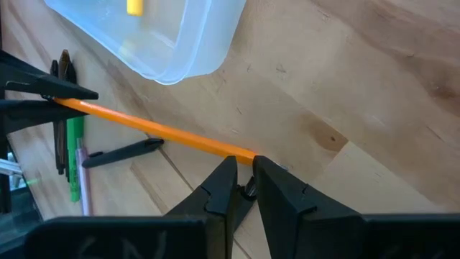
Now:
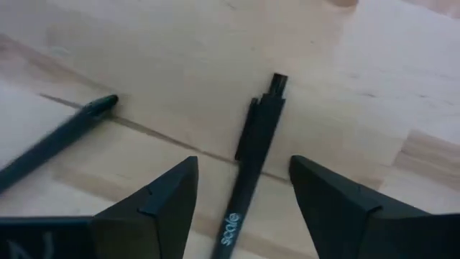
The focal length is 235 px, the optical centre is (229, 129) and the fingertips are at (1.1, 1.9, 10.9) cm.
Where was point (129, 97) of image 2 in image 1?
[169, 142]
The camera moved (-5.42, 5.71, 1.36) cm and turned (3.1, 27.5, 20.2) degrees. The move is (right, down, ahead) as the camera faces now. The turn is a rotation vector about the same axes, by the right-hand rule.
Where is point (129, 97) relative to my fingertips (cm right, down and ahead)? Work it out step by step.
Match in image 1: (169, 142)
Lens distortion: small
Corrected for the turn = (169, 142) rotated by (-3.1, -27.5, -20.2) degrees = (35, 210)
Parallax in y = 210 - 97 = 113 px
Pixels from centre = 210 - 129 = 81 px
Depth = (focal length × move down - pixels from centre × move ahead) / parallax = (235 × 5.71 - 81 × 1.36) / 113 = (1341.85 - 110.16) / 113 = 1231.69 / 113 = 10.9 cm
Right of the camera = (x - centre x) × depth / focal length = (129 - 229) × 10.9 / 235 = -4.6 cm
Down from the camera = (y - centre y) × depth / focal length = (97 - 129) × 10.9 / 235 = -1.5 cm
From the fingertips = (right, down, depth) - fingertips = (-4.6, -1.5, 10.9) - (1.1, 1.9, 10.9) = (-5.7, -3.4, 0.0) cm
Is that point where the fingertips would close? no
